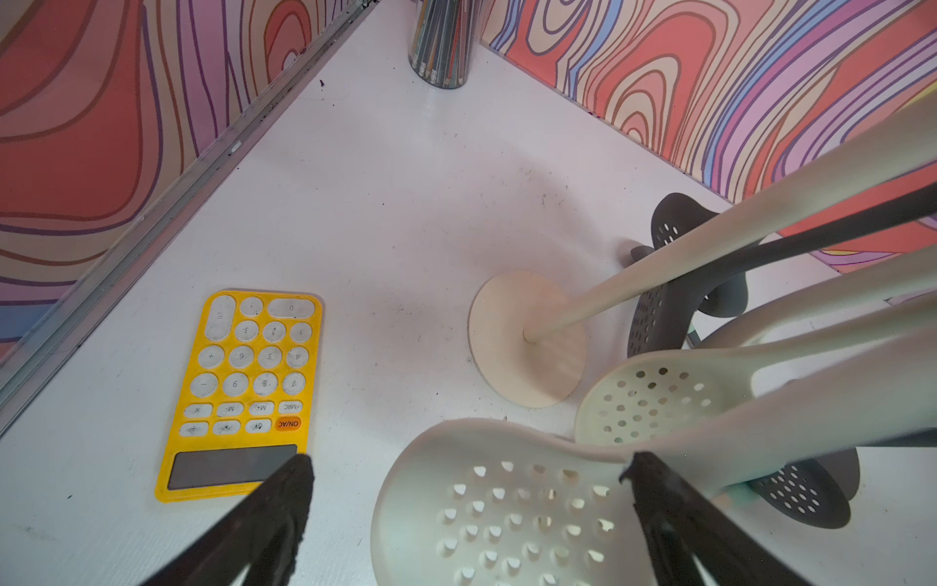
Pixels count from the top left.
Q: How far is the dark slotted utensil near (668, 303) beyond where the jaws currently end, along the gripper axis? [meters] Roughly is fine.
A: Roughly 0.11 meters.
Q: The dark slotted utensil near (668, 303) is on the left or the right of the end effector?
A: Right.
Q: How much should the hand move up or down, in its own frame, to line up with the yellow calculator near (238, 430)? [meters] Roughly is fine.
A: Down 0.10 meters.
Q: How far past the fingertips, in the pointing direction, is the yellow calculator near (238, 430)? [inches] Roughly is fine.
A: Roughly 4 inches.
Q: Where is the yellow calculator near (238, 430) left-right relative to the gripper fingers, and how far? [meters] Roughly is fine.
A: Left 0.16 meters.
